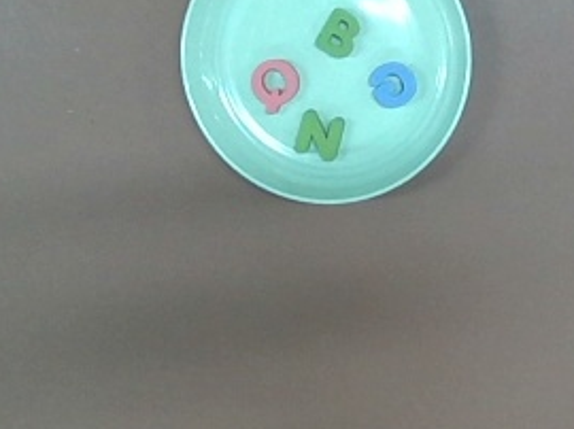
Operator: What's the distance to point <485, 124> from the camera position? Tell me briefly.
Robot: 57.4 centimetres, roughly.
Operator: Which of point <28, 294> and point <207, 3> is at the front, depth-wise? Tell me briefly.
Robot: Point <207, 3>, by the look of it.
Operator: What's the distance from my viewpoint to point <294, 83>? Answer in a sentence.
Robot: The depth is 58.8 centimetres.
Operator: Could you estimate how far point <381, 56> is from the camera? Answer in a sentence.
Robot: Point <381, 56> sits about 57.4 centimetres away.
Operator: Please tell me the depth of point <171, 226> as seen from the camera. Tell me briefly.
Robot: 63.4 centimetres from the camera.
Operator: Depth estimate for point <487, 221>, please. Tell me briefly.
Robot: Approximately 58.8 centimetres.
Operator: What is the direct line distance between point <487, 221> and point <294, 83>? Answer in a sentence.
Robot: The distance is about 17.1 centimetres.
